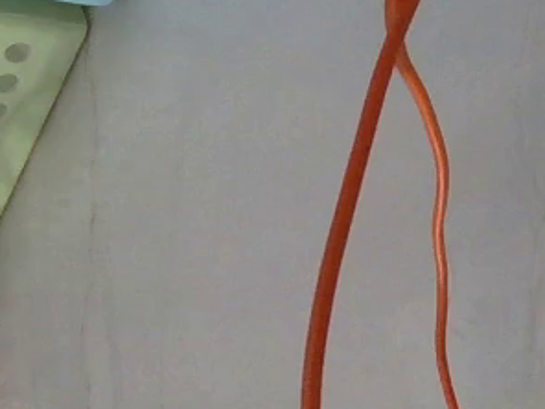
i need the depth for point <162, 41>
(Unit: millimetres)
Roughly 222 millimetres.
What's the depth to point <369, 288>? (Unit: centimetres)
Roughly 15.9 centimetres.
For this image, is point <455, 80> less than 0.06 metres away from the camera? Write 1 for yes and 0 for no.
0
